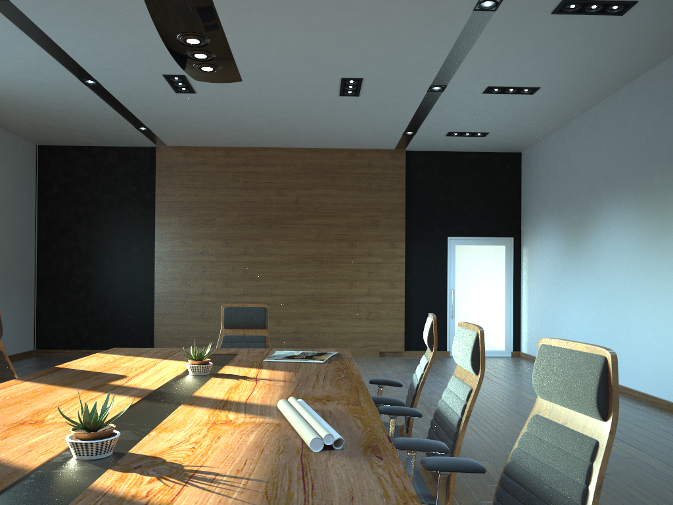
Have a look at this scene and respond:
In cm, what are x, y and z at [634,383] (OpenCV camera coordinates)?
(346, 120, 676)

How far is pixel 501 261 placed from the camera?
34.7 feet

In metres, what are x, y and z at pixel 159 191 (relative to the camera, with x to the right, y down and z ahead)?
(-3.12, -1.56, 10.27)

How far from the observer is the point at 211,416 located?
85.5 inches

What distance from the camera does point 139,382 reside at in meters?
2.90

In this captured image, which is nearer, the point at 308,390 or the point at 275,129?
the point at 308,390

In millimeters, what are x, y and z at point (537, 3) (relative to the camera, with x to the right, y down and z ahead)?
(1723, -2365, 4995)

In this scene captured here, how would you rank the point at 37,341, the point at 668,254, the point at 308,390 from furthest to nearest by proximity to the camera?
the point at 37,341 > the point at 668,254 > the point at 308,390

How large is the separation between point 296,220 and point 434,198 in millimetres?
2525

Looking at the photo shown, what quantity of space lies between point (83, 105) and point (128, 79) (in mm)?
1416

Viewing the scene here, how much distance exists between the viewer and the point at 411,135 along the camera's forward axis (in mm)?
9420

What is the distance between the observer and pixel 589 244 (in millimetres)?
7904

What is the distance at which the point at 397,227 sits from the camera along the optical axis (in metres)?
10.4

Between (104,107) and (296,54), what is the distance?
3390mm

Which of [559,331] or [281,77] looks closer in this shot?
[281,77]

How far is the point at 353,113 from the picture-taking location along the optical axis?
825 centimetres

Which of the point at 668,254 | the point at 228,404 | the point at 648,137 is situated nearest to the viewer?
the point at 228,404

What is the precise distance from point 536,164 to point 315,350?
22.9ft

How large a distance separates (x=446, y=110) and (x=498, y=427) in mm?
4631

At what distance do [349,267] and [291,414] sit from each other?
27.4 feet

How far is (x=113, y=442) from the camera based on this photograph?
1.67m

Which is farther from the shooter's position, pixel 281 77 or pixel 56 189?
pixel 56 189

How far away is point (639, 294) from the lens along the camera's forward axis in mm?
6668
